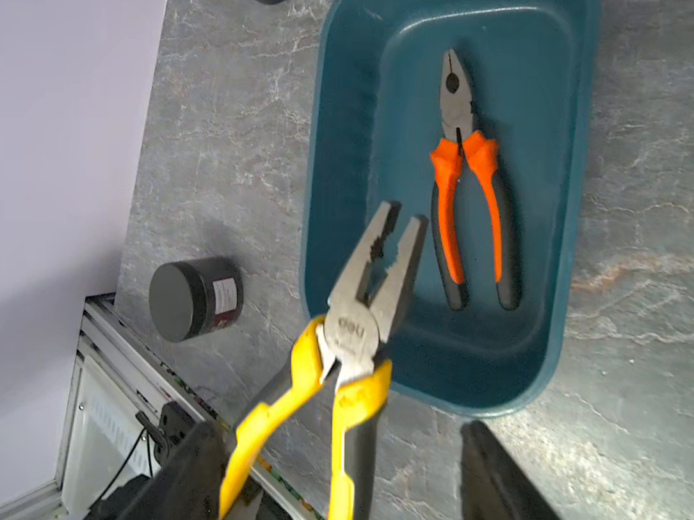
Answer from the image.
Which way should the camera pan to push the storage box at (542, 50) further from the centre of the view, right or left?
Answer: left
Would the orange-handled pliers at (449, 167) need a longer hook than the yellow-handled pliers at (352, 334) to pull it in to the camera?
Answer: yes
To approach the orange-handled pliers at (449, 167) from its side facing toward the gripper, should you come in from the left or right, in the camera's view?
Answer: left
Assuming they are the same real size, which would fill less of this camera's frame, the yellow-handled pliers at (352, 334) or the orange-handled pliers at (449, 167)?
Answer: the orange-handled pliers
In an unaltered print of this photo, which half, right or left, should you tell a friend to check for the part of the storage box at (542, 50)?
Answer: right
